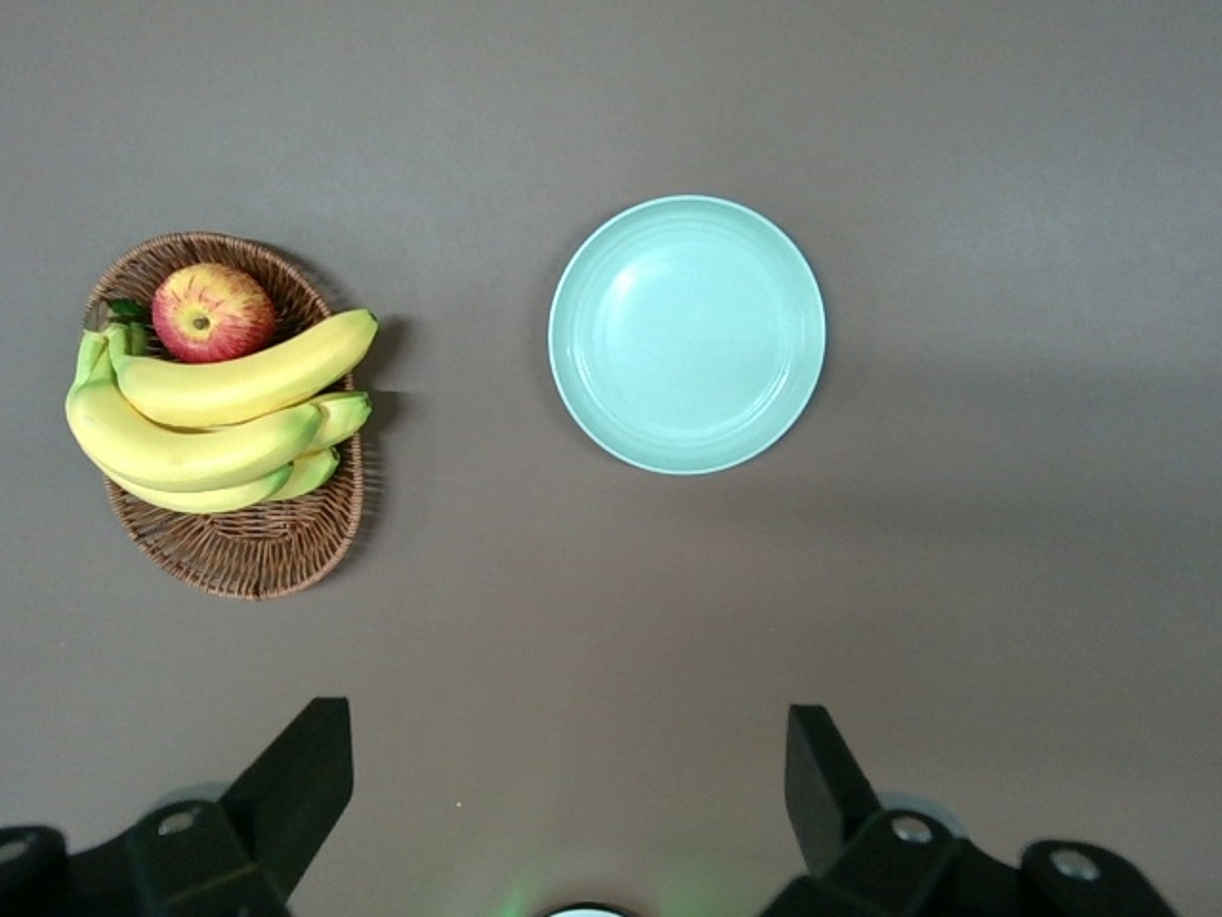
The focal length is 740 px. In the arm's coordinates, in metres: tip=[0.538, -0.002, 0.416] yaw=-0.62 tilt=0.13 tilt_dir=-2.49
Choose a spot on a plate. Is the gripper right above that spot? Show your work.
Plate: pixel (684, 329)
Going straight down, the gripper lands at: (623, 437)
Gap right in the image ≈ 0.046 m
Gap up in the image ≈ 0.080 m
Image right, in the arm's axes = (cos(yaw), sin(yaw)) = (cos(-0.62), sin(-0.62)) = (0.814, -0.581)
Image up, in the arm's axes = (-sin(yaw), cos(yaw)) = (0.581, 0.814)
Move = gap right × image right + gap up × image up = 0.046 × (0.814, -0.581) + 0.080 × (0.581, 0.814) = (0.084, 0.038) m
New position = tip + move = (0.538, -0.002) + (0.084, 0.038) = (0.622, 0.036) m
Distance to move = √(0.084² + 0.038²) = 0.092 m
Lined up (within 0.02 m)? 0.092 ≥ 0.02, so no
